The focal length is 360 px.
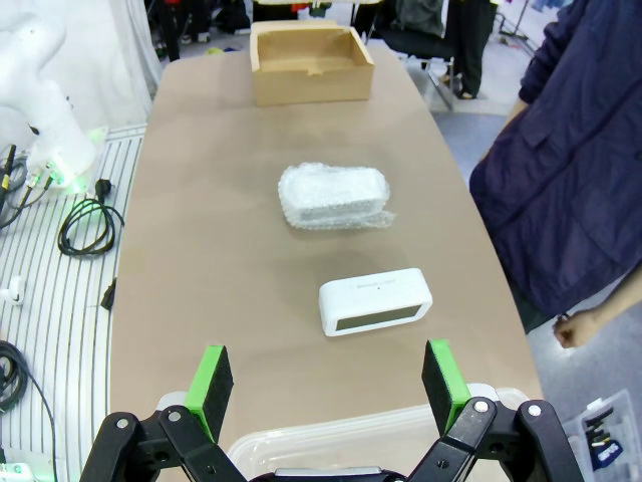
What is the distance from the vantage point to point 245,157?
63.1cm

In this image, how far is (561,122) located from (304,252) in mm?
471

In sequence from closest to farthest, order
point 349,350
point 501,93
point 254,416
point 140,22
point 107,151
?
point 254,416 < point 349,350 < point 107,151 < point 140,22 < point 501,93

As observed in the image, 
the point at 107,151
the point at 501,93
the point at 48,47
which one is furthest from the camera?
the point at 501,93

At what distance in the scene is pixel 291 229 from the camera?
0.556m

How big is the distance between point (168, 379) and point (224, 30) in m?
2.994

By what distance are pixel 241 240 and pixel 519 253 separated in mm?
505

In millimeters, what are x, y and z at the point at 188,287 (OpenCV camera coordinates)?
(-190, 56, 496)

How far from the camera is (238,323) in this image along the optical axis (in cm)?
47.4

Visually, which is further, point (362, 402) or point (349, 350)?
point (349, 350)

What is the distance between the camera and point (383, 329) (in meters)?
0.480

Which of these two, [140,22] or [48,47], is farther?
[140,22]

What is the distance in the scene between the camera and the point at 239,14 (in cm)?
248.1

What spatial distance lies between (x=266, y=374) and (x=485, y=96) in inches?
101.99

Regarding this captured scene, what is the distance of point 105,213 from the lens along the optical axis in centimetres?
68.7

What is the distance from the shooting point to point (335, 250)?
0.540 metres

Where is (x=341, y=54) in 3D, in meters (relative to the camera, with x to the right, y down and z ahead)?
(0.050, -0.480, 0.817)

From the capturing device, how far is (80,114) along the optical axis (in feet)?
5.470

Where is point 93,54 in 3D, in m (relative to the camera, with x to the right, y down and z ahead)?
(-1.141, -0.972, 1.393)

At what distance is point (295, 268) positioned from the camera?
52.2 cm

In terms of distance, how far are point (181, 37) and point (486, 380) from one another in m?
3.021

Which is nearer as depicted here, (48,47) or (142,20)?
(48,47)

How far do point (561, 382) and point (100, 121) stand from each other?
2752 mm
